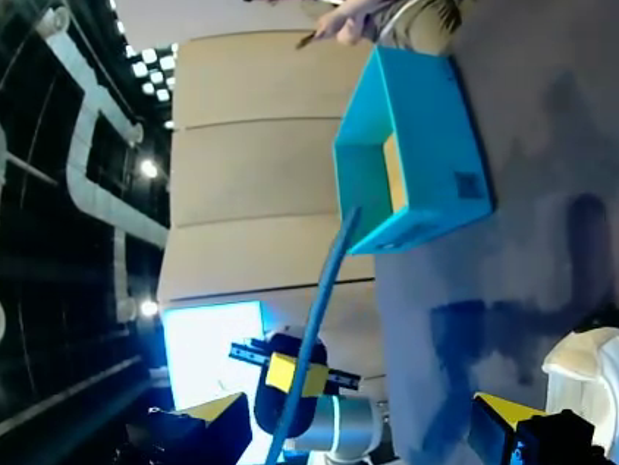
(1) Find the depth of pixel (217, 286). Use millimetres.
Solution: approx. 1910mm
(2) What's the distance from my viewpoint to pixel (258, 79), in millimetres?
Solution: approx. 2308mm
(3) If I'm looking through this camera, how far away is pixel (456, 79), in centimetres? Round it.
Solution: approx. 44cm
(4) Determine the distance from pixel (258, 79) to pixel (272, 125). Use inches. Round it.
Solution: approx. 16in
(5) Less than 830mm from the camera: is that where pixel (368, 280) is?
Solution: no
